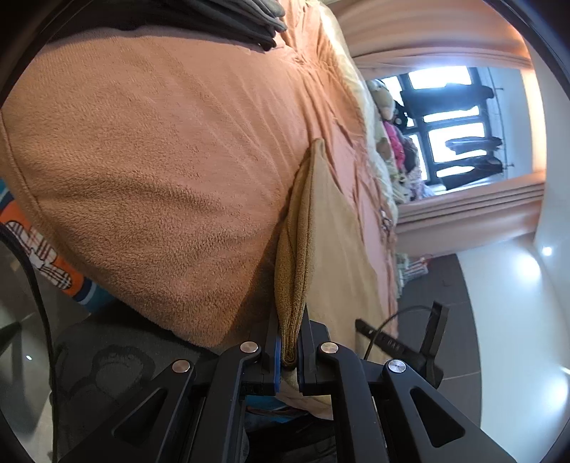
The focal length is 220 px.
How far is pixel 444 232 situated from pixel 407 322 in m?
0.98

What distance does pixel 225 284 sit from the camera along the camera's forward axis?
0.14 meters

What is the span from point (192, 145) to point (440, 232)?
2336mm

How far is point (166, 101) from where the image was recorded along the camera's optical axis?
10.0 cm

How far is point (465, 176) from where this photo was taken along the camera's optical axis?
170.6cm

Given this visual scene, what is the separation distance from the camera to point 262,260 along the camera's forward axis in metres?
0.17

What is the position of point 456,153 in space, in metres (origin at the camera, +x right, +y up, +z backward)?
(1.799, 1.000, -1.626)

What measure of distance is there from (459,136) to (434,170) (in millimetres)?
626

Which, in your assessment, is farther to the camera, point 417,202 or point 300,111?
point 417,202

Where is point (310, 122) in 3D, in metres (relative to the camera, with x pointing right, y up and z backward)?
(0.050, 0.245, -0.375)

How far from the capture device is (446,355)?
136.0 cm

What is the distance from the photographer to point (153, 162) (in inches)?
3.61

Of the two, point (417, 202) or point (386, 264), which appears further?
point (417, 202)

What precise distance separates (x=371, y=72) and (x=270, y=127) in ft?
5.11

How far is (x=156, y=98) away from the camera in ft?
0.30

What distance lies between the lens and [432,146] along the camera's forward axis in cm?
208.2

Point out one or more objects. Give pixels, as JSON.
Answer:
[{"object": "tan cloth", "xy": [303, 256]}]

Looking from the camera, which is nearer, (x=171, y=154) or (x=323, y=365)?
(x=323, y=365)
